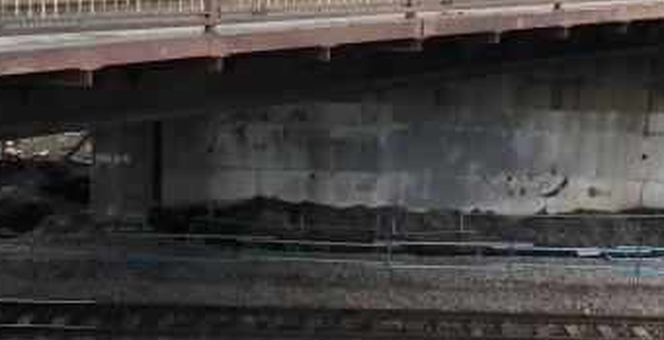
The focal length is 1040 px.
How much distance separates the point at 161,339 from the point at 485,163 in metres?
8.27

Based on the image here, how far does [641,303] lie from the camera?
1550 centimetres

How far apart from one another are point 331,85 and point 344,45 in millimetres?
2484

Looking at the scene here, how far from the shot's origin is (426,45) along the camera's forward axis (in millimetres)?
13021

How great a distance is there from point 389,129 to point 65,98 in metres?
10.2

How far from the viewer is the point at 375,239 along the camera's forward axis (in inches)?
737

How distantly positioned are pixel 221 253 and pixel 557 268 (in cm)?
547

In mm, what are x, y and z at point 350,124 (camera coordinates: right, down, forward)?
(350, -853, 19266)

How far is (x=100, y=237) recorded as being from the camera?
1758 cm

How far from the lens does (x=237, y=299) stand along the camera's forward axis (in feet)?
49.2

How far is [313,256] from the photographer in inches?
677

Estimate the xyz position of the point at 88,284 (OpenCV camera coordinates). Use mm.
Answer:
(-3492, 1635, 15304)

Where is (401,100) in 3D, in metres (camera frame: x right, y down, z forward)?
(1.29, -1.29, 19.25)

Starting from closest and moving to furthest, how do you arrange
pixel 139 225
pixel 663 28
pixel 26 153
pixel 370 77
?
pixel 370 77
pixel 663 28
pixel 139 225
pixel 26 153

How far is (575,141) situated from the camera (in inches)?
776

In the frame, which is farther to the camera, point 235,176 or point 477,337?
point 235,176

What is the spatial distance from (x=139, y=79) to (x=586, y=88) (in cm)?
1134

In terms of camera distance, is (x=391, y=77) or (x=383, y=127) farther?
(x=383, y=127)

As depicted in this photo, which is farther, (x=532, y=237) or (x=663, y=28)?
(x=532, y=237)

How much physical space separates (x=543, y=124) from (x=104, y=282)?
8.78 metres

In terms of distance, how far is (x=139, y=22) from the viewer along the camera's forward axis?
8.28 m

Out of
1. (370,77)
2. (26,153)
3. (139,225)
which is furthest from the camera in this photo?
(26,153)

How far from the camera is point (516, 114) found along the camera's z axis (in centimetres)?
1950
